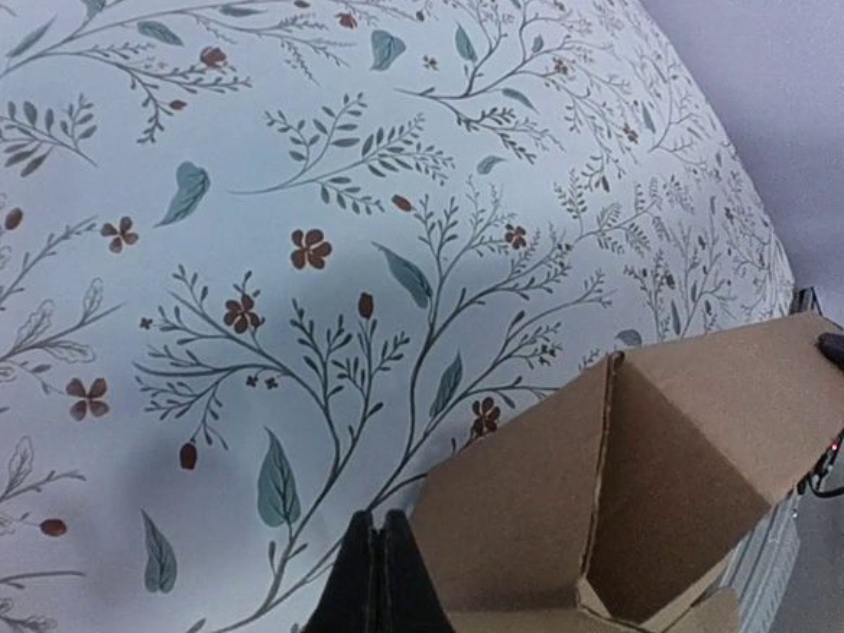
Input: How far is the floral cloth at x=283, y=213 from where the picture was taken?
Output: 0.179 meters.
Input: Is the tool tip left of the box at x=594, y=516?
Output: Yes.
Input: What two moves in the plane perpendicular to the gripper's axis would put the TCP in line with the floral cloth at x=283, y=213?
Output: Left by 0.035 meters and up by 0.034 meters.
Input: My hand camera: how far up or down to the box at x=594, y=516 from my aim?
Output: Up by 0.010 meters.
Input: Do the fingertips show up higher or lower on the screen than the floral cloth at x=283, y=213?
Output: Lower.
